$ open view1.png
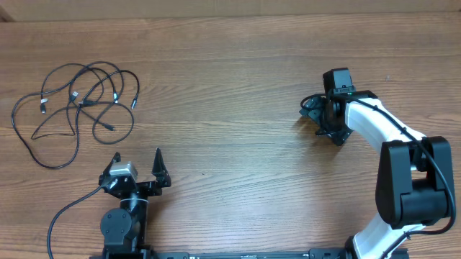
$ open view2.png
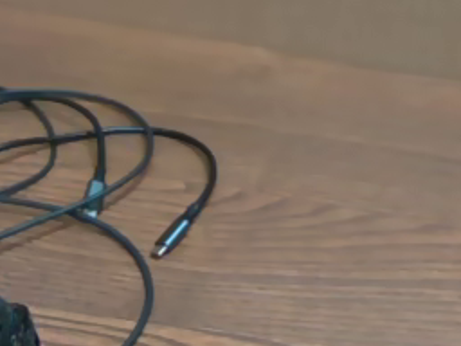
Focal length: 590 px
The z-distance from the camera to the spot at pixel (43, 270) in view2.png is 33.7 centimetres.
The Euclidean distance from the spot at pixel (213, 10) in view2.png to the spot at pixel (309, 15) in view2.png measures 9.9 centimetres.
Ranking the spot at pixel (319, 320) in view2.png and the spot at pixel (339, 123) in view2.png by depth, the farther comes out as the spot at pixel (339, 123) in view2.png.
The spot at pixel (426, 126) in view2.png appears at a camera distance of 50.1 centimetres.
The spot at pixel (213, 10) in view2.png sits 60.7 centimetres from the camera.
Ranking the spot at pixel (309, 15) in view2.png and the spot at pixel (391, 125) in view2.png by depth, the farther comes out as the spot at pixel (309, 15) in view2.png.
